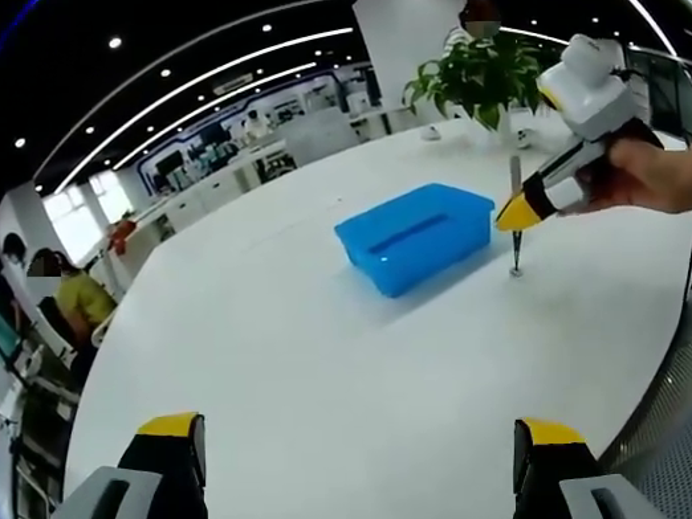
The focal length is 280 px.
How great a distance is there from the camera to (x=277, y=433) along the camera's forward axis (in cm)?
19.7

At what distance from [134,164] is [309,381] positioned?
20.110 feet

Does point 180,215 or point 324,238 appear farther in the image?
point 180,215

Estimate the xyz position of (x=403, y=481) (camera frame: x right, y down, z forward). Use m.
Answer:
(0.036, 0.145, 0.138)

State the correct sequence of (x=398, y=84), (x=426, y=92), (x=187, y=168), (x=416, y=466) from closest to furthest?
(x=416, y=466), (x=426, y=92), (x=398, y=84), (x=187, y=168)

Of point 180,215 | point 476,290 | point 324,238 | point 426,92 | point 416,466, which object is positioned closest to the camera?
point 416,466

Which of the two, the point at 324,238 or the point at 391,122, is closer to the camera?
the point at 324,238

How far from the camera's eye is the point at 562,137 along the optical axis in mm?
625

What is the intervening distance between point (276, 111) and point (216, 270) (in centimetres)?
505.7

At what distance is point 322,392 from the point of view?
221mm

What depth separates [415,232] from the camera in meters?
0.38

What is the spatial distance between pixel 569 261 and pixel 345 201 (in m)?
0.44

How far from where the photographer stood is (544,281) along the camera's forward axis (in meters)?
0.23

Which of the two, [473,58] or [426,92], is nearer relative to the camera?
[473,58]

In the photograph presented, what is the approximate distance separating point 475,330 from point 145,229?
331.4 centimetres

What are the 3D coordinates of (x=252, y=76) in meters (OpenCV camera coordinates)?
(-1.776, -3.461, 4.212)

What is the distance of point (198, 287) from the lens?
1.588 feet

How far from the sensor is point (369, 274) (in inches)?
12.32

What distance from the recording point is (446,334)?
0.23 meters

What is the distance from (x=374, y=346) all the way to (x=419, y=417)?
0.08 metres

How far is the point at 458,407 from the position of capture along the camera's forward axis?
171 mm

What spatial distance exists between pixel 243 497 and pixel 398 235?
0.35 m

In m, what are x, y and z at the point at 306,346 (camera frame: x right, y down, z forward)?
(-0.041, 0.088, 0.274)
